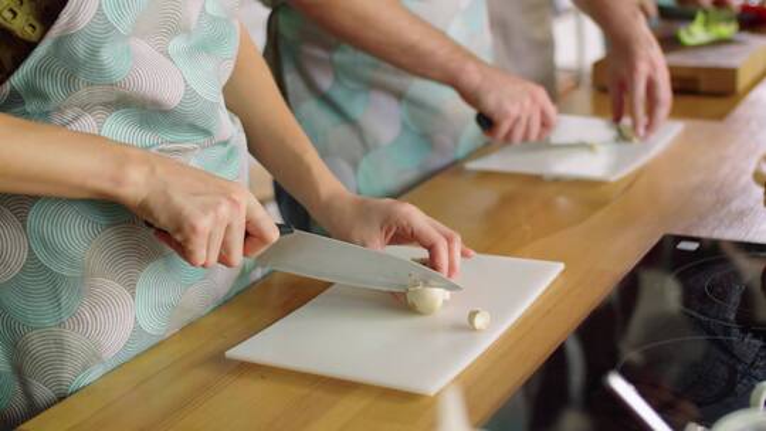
- How much distance separates the camera from the green vegetable (meters)?
- 2.82 metres
- depth check: the surface at (396, 94) beyond the chef's knife at (346, 262)?
- yes
- For this image, determine the depth of the surface at (64, 152). (in meters)
- 1.70 metres
- Determine the additional camera distance of the surface at (551, 200) over the surface at (95, 369). (in meters)
- 0.37 metres
- If you stretched a string from the green vegetable at (709, 27) straight to the chef's knife at (346, 262), how long would it be (meters)?
- 1.13 metres
- what's the real distance the surface at (64, 152) to the surface at (396, 94)
(in meters)
- 0.83 metres
